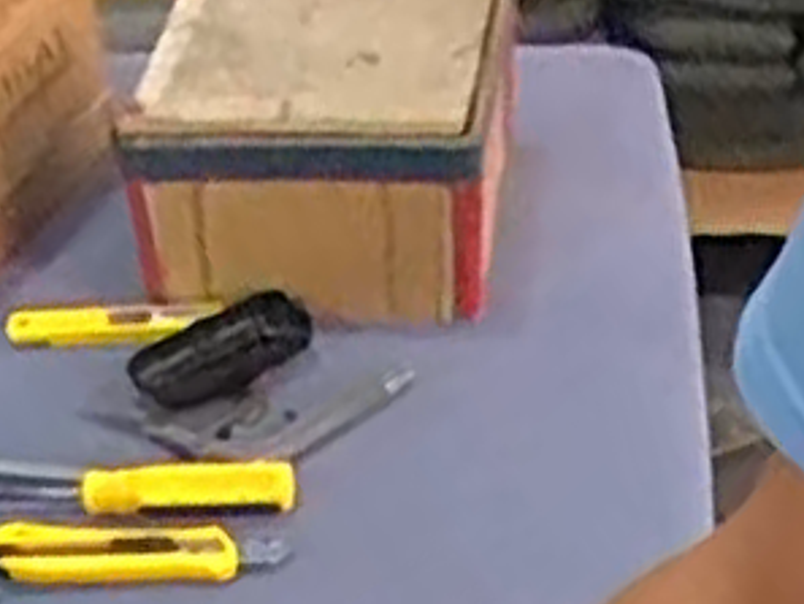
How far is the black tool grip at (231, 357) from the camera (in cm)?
101.2
